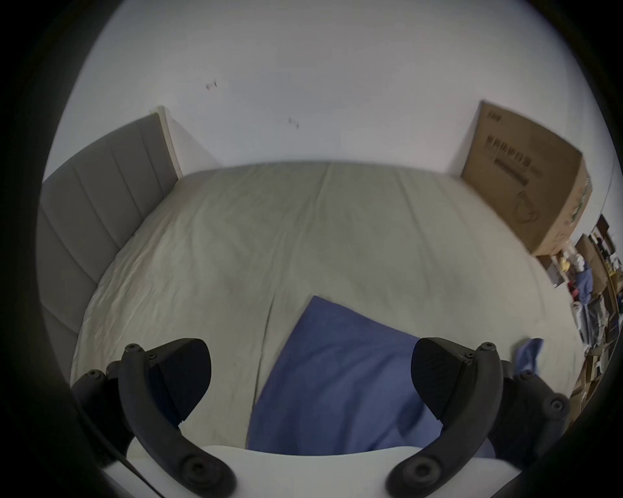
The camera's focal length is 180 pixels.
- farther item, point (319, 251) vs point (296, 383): point (319, 251)
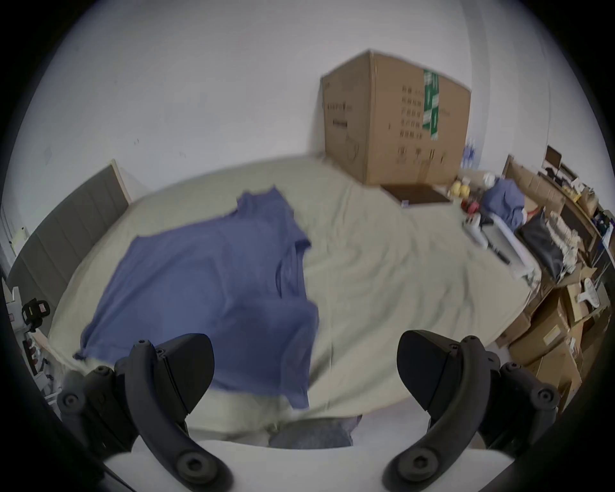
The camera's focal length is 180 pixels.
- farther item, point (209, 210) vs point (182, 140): point (182, 140)
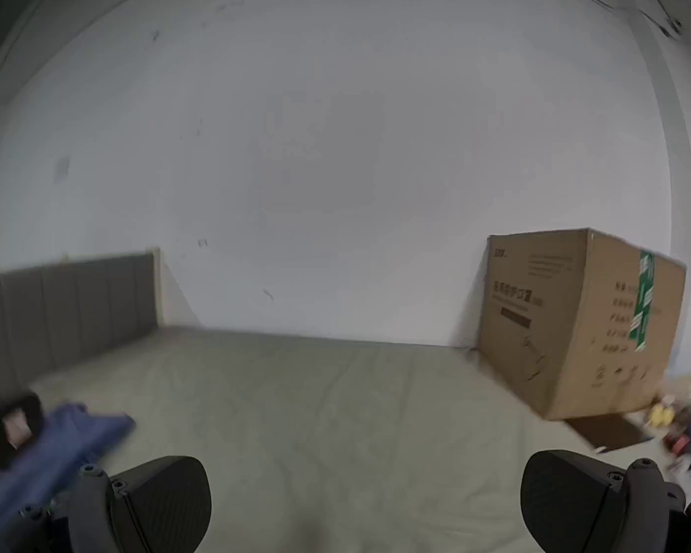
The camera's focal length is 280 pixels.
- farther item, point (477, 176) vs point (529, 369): point (477, 176)
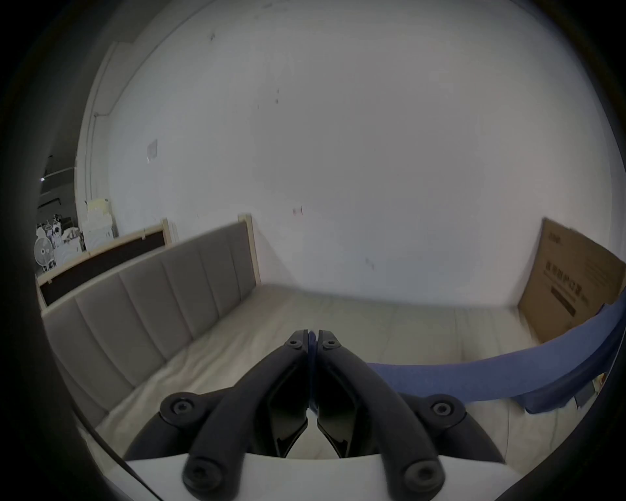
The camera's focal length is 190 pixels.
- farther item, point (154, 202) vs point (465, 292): point (154, 202)
